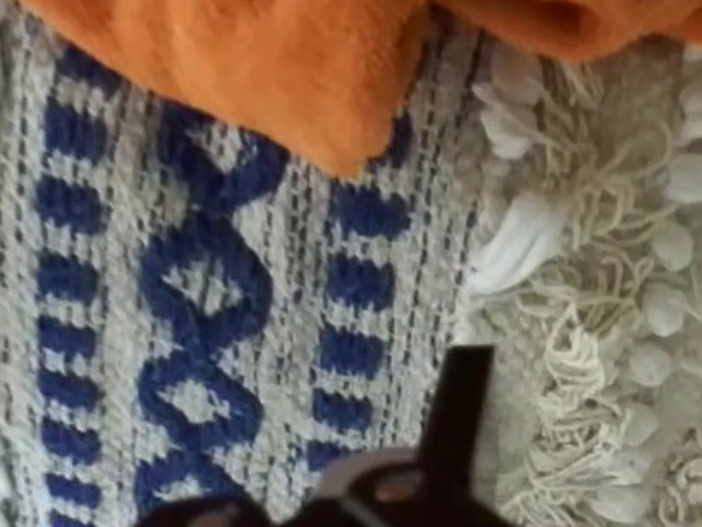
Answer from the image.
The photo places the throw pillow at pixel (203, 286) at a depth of 30.6 cm.
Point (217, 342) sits 31.2 cm from the camera.
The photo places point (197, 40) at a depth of 22.5 cm.
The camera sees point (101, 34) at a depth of 25.3 cm.
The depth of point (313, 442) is 32.3 cm.
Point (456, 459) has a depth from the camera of 12.6 cm.
